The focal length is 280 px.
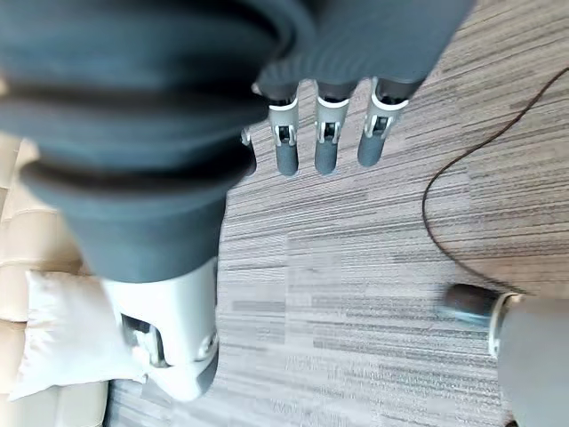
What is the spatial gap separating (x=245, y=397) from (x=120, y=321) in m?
0.84

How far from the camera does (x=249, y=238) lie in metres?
0.90

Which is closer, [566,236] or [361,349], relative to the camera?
[566,236]

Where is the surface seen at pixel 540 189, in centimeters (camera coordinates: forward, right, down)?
(51.4, 49.9, -7.4)

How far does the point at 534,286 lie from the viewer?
1.644ft

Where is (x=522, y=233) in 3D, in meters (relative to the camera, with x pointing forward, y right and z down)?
(0.521, 0.469, 0.008)

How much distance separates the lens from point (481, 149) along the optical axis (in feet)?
1.90

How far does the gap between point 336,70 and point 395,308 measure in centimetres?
64.4

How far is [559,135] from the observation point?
20.03 inches

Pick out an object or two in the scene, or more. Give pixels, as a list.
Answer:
- white cushion (66, 334)

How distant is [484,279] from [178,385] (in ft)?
2.06

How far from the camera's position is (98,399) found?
1103 mm

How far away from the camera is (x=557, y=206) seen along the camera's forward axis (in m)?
0.50

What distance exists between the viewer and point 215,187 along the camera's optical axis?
6.1 centimetres

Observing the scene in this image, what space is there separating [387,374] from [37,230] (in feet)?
4.03

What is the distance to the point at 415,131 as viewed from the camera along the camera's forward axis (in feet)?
2.16

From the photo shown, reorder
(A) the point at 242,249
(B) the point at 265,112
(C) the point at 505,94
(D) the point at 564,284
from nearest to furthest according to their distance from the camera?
(B) the point at 265,112, (D) the point at 564,284, (C) the point at 505,94, (A) the point at 242,249

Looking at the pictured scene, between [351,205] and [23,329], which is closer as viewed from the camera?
[351,205]
